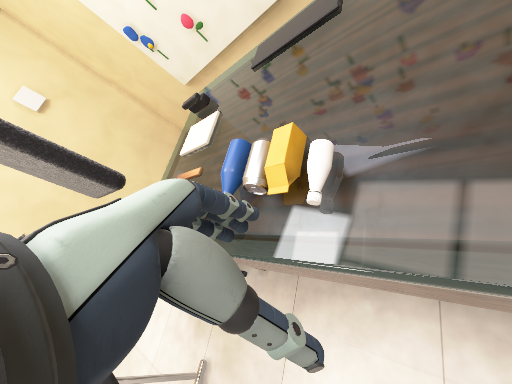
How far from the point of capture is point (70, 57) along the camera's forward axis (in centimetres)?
246.9

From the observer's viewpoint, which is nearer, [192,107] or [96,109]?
[192,107]

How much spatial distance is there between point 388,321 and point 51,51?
3557mm

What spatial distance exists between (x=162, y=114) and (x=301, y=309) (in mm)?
2909

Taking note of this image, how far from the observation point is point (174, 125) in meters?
3.219

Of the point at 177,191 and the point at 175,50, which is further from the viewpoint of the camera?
the point at 175,50

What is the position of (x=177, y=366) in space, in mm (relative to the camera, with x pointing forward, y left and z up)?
(1580, 536, -1192)

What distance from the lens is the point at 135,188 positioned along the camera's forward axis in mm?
2774

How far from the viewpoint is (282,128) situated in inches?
19.61

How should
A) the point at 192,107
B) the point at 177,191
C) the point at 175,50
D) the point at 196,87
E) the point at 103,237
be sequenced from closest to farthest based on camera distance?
the point at 103,237 → the point at 177,191 → the point at 192,107 → the point at 175,50 → the point at 196,87

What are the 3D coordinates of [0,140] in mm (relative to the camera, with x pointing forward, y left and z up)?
(816, 902, 182)

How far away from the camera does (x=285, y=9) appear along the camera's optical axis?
1.599 meters

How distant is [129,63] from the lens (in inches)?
93.91

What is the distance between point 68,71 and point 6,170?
3.854 ft

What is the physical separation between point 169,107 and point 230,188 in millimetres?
2751

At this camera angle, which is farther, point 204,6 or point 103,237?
point 204,6

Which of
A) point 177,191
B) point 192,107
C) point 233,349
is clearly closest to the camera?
point 177,191

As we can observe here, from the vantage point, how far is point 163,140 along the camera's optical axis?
308.4cm

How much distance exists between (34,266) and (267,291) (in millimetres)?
1405

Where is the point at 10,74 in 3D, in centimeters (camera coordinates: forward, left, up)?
(213.4, 226.5, 108.4)

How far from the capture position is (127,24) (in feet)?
6.328

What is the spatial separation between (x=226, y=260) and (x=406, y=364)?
1.060 metres

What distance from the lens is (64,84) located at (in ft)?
7.895
